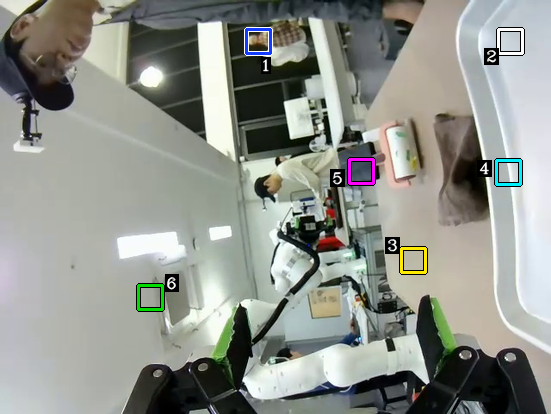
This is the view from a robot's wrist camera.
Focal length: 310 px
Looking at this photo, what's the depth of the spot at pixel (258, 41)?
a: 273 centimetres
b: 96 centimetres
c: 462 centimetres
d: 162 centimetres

c: 462 centimetres

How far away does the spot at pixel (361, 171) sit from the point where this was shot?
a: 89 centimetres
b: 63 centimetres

b: 63 centimetres

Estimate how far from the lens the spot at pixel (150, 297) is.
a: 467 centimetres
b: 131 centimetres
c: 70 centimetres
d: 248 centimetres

d: 248 centimetres

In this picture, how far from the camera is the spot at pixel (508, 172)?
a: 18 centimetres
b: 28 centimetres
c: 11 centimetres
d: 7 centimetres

b: 28 centimetres

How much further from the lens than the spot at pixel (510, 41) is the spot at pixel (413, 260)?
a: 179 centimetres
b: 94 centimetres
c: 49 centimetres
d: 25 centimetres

c: 49 centimetres

